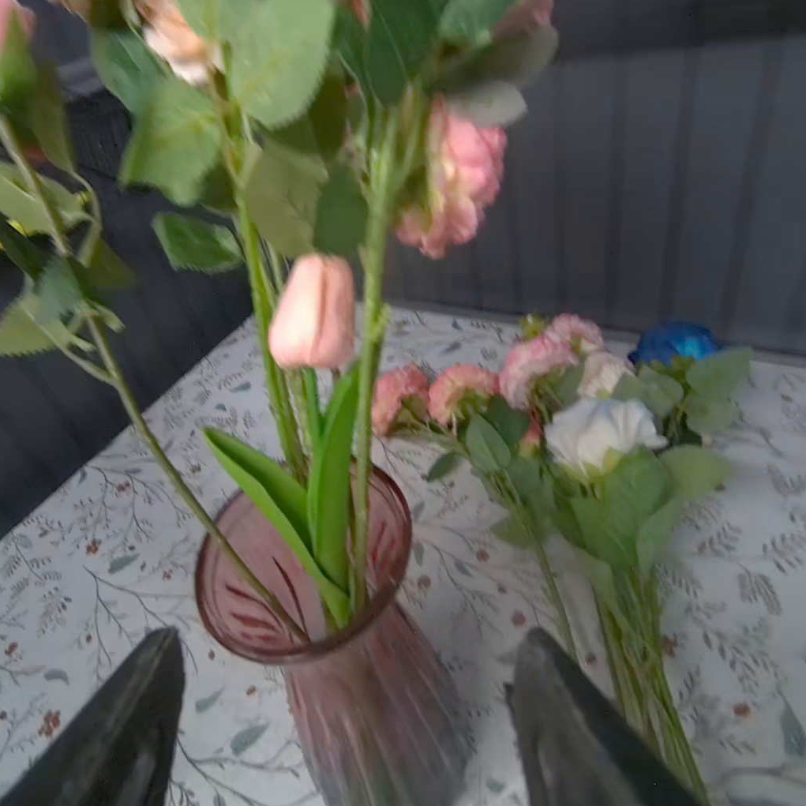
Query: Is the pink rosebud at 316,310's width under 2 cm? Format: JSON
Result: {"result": false}
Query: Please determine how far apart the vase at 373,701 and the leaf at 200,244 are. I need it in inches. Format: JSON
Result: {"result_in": 8.7}
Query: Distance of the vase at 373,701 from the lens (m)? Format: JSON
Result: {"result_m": 0.253}
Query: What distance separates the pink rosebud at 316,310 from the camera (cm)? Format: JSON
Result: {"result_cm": 20.1}
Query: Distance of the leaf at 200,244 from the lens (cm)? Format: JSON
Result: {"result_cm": 25.3}
